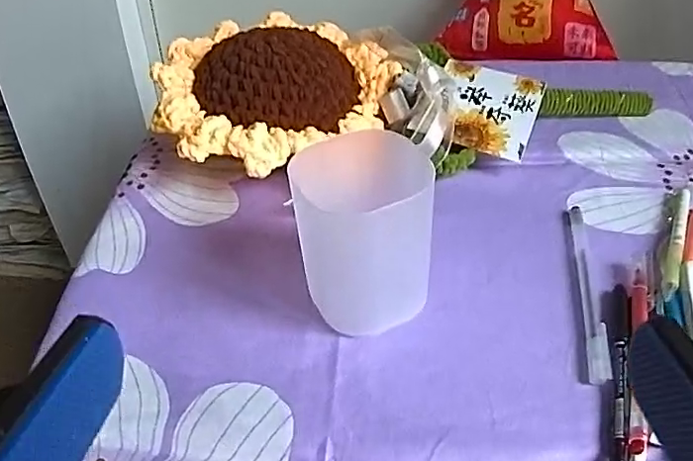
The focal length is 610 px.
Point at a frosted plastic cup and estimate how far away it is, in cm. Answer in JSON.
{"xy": [360, 187], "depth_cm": 34.2}
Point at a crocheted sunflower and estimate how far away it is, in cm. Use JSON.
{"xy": [256, 94], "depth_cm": 44.2}
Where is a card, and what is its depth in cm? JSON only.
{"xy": [498, 107], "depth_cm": 49.0}
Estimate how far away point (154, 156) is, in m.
0.488
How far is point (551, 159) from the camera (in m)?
0.474
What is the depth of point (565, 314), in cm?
34.7
